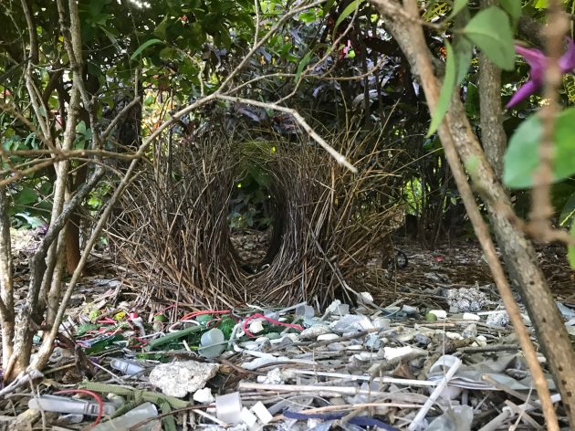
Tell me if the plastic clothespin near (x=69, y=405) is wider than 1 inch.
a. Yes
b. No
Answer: b
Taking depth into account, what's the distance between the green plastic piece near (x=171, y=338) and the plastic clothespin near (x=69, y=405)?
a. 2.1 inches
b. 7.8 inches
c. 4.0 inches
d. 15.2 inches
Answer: b
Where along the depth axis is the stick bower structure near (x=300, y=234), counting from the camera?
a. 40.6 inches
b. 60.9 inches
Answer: a
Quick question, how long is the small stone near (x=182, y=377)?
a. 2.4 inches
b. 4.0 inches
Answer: a
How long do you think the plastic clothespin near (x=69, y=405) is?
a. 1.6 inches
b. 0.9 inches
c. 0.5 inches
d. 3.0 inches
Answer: d
